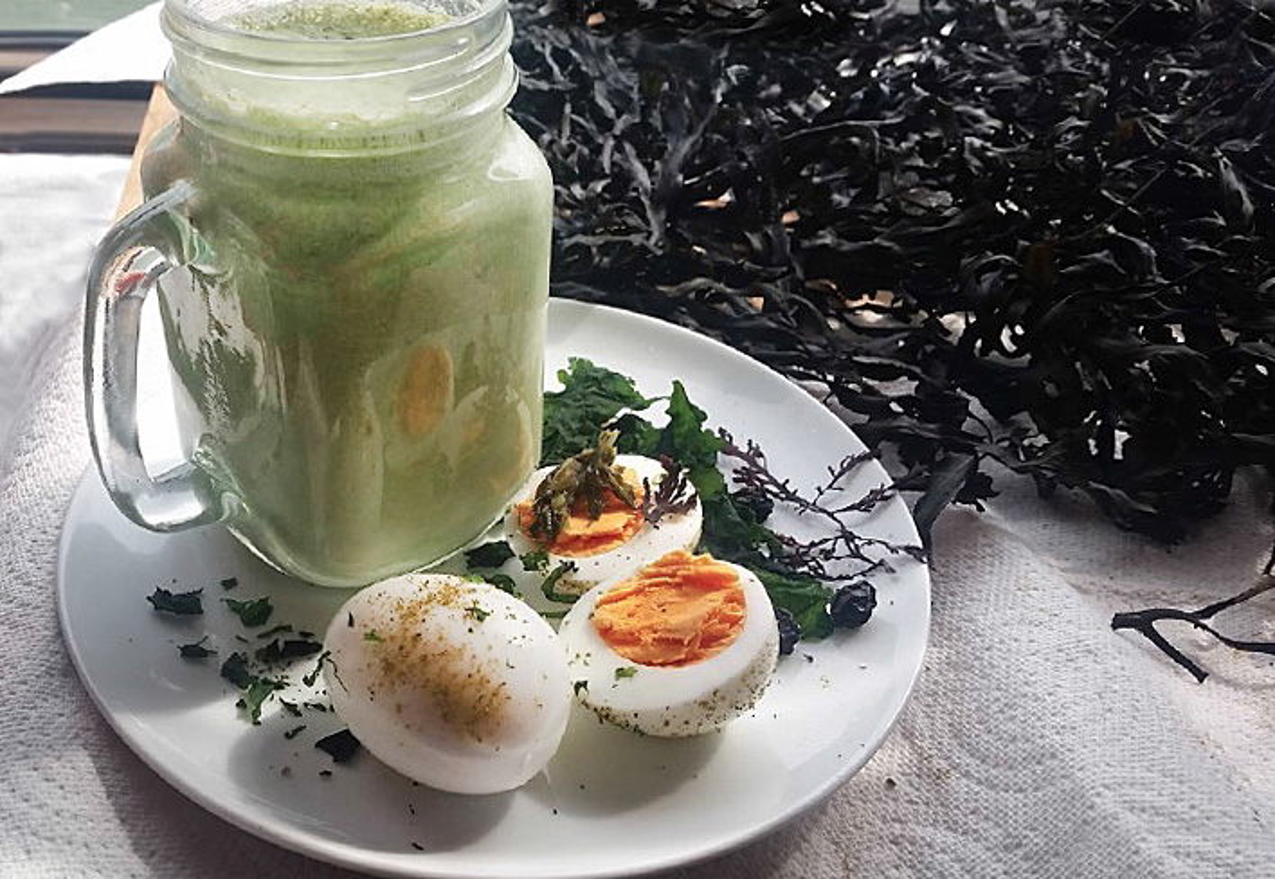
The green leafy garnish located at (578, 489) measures 1.5 centimeters across.
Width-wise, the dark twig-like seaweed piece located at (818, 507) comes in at 3.4 centimeters.
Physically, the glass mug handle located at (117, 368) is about 6.7 centimeters in length.
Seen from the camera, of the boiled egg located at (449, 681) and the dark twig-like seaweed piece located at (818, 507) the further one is the dark twig-like seaweed piece.
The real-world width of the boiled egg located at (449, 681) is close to 4.2 centimeters.
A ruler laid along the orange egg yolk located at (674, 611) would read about 3.3 centimeters.
